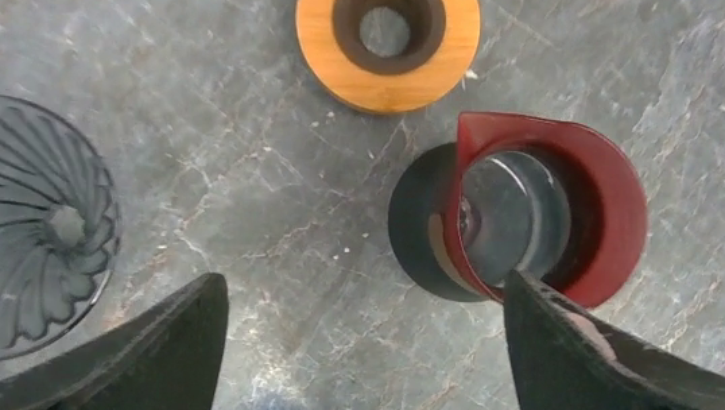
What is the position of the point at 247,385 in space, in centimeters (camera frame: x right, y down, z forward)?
(-6.4, 10.1, 32.6)

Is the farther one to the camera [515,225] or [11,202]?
[515,225]

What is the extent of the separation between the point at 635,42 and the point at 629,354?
311mm

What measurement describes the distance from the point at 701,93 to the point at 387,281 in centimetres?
22.2

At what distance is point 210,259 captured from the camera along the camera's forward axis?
0.33 meters

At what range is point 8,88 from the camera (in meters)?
0.32

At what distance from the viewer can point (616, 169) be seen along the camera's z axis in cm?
21.6

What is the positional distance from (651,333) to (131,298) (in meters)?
0.30

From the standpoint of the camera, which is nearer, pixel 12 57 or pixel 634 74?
pixel 12 57

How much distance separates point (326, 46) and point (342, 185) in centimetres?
7.7

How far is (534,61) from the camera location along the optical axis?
344mm

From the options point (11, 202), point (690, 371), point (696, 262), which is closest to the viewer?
point (690, 371)

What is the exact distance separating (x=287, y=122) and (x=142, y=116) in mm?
81

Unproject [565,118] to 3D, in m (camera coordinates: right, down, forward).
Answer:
(0.120, -0.051, 0.344)

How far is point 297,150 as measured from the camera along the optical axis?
13.08 inches

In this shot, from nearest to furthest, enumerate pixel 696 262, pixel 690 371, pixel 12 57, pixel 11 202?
pixel 690 371 → pixel 11 202 → pixel 12 57 → pixel 696 262

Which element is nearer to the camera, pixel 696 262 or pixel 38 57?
pixel 38 57

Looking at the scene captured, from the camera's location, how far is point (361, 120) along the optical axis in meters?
0.34

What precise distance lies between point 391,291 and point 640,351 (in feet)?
0.80

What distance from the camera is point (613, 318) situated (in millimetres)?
341

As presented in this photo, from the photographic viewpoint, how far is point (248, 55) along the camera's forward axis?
1.090 ft

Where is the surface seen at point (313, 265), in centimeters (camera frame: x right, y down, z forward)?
(-2.8, 3.4, 33.0)

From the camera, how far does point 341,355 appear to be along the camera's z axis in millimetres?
330
